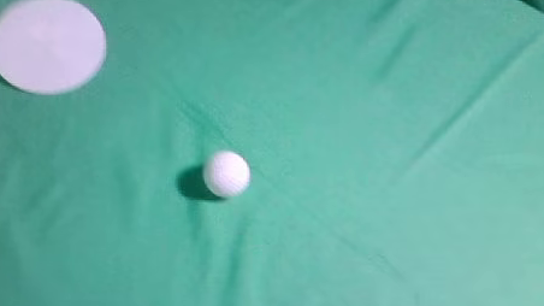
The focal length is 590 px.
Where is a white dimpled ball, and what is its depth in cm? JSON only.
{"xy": [226, 171], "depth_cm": 51.6}
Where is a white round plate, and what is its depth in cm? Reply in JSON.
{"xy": [47, 42], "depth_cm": 63.1}
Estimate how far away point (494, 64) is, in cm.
61.2
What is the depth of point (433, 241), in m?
0.519
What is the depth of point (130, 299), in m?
0.498
